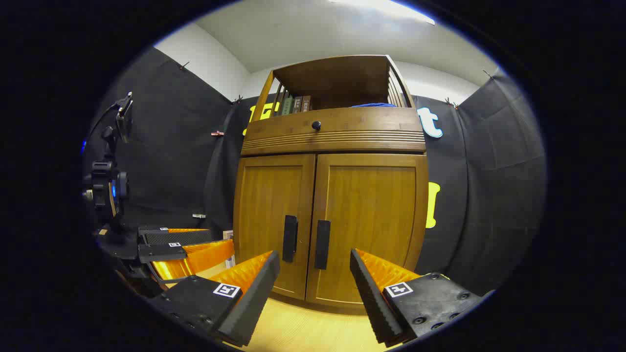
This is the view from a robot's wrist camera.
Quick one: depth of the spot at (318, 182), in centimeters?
Around 38.7 centimeters.
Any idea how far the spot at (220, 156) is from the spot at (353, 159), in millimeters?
Around 1042 millimeters.
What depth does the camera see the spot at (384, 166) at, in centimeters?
Around 33.6 centimeters.
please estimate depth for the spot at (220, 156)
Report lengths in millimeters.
Around 1020 millimeters.
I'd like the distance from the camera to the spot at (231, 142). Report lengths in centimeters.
Around 105.5 centimeters.
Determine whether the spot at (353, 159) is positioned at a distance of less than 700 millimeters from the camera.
Yes.
